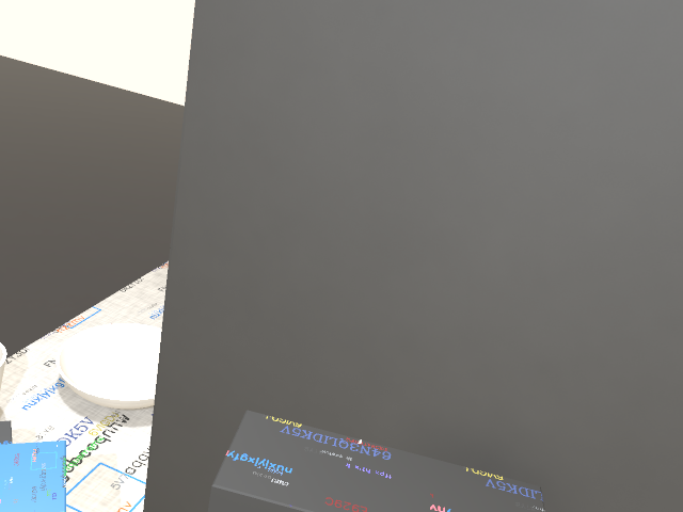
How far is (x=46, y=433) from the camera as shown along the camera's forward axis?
62.4cm

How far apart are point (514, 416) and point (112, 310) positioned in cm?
58.8

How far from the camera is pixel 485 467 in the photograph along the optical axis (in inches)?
15.75

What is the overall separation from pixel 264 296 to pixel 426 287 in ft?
0.338

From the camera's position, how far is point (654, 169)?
0.319m

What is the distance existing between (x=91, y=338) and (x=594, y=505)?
1.756 feet

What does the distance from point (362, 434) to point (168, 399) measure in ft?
0.476

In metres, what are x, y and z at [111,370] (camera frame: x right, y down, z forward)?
(-0.242, 0.121, 0.722)

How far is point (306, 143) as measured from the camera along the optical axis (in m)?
0.381

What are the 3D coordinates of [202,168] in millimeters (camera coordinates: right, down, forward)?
(-83, -53, 412)

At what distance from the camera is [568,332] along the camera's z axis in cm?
35.7

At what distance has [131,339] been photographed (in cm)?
75.4

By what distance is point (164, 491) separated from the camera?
51.2 centimetres

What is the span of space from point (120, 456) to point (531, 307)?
421 mm

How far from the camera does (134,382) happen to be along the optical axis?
2.336 feet

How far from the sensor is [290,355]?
42.9cm

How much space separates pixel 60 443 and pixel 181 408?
0.308ft

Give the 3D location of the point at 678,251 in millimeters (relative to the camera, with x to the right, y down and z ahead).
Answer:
(154, -2, 326)
